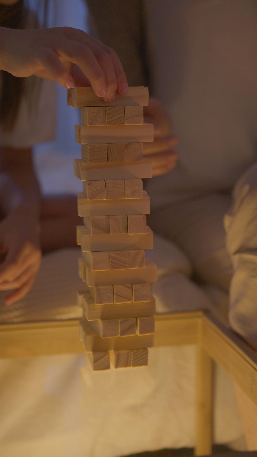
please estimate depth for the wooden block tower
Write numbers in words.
fifty-eight centimetres
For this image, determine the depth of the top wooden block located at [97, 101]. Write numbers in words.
fifty-five centimetres
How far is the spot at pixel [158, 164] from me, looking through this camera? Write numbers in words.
eighty centimetres
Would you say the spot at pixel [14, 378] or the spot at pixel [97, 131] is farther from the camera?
the spot at pixel [14, 378]
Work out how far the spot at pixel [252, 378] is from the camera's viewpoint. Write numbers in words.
sixty-two centimetres
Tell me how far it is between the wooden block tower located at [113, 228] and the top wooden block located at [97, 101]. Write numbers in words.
twelve centimetres
